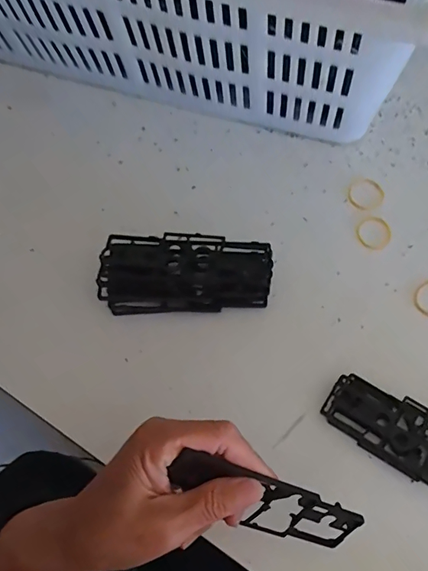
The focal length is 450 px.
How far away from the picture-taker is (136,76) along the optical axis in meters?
0.442

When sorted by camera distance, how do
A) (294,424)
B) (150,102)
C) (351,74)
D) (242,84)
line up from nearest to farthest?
(294,424) → (351,74) → (242,84) → (150,102)

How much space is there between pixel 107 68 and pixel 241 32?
149 millimetres

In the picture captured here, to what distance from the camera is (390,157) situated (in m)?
0.420

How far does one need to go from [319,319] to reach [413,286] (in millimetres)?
83

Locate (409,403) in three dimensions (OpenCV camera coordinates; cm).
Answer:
(13.9, 8.4, 30.3)

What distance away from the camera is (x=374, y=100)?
14.91 inches

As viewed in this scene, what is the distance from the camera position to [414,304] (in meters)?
0.349

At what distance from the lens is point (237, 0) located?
330 millimetres

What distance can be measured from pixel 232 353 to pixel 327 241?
12.2 cm

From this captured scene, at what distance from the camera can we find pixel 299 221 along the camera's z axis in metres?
0.392

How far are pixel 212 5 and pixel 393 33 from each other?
12.4cm

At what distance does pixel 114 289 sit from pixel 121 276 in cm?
1.2

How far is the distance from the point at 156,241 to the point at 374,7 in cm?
20.7

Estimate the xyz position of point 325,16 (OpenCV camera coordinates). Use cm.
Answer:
(7.3, -17.0, 31.6)

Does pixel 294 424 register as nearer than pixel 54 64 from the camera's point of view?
Yes

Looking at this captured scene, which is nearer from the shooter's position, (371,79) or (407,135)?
(371,79)

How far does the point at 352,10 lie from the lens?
1.008ft

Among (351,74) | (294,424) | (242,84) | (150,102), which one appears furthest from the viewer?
(150,102)

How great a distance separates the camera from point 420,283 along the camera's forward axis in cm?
35.6

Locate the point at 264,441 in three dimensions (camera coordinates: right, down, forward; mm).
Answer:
(36, 111, 306)

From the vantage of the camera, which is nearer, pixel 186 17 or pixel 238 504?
pixel 238 504

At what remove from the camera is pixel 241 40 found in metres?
0.362
